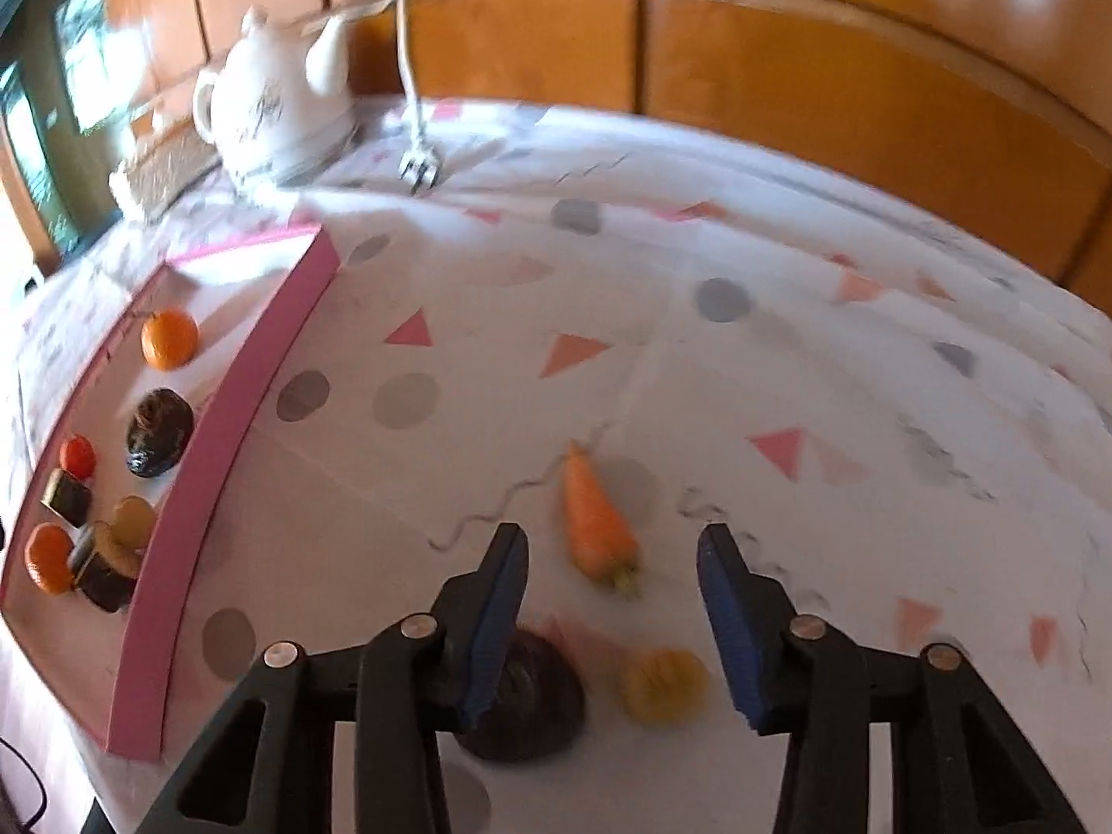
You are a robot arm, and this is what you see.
- nearer of the small orange carrot and the counter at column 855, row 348: small orange carrot
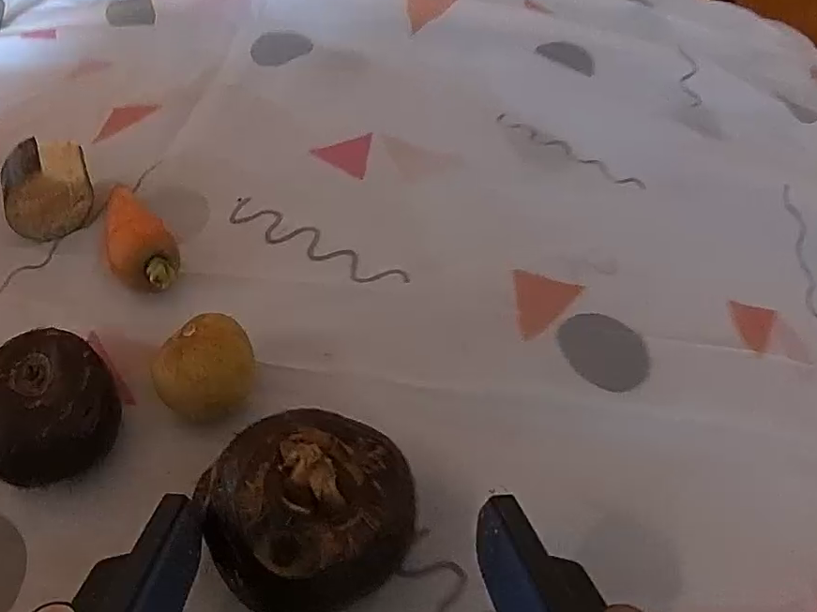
- nearer of the worktop and the carrot: carrot
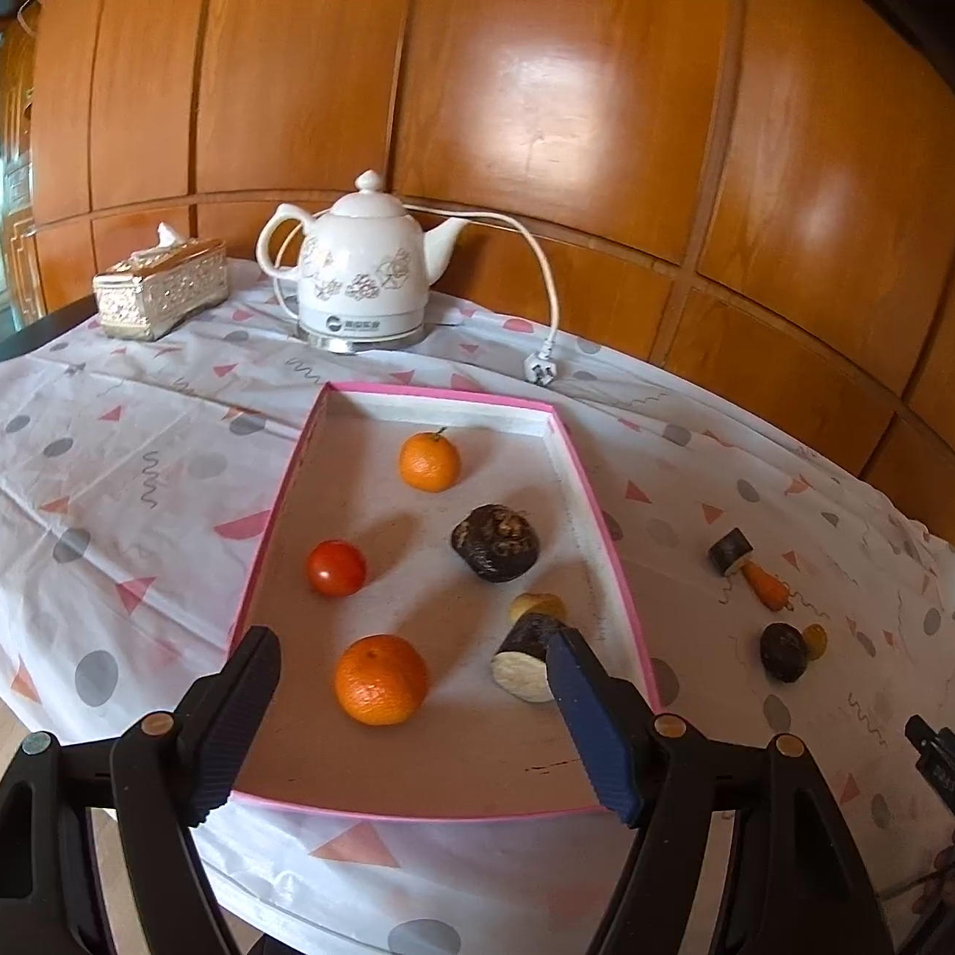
- nearer of the pink-rimmed tray and the white kettle: pink-rimmed tray
